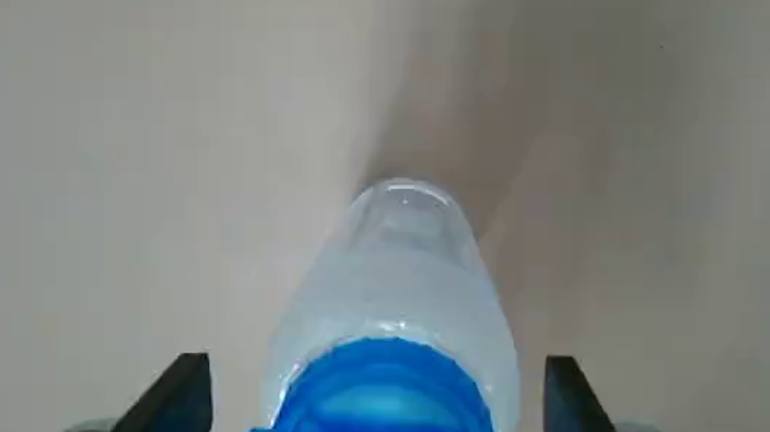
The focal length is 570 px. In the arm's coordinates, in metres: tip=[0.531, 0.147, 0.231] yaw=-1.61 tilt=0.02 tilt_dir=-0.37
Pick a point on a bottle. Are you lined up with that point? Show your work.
Bottle: at (390, 380)
Spot straight below the gripper: (380, 363)
Error right in the image ≈ 0.003 m
Error up in the image ≈ 0.002 m
Image right, in the arm's axes = (cos(yaw), sin(yaw)) = (cos(-1.61), sin(-1.61)) = (-0.039, -0.999)
Image up, in the arm's axes = (-sin(yaw), cos(yaw)) = (0.999, -0.039)
Move = error right × image right + error up × image up = 0.003 × (-0.039, -0.999) + 0.002 × (0.999, -0.039) = (0.002, -0.003) m
Goal = tip + move = (0.531, 0.147) + (0.002, -0.003) = (0.533, 0.144) m
Distance to move = √(0.002² + (-0.003)²) = 0.004 m
Lined up (within 0.02 m)? 0.004 < 0.02, so yes
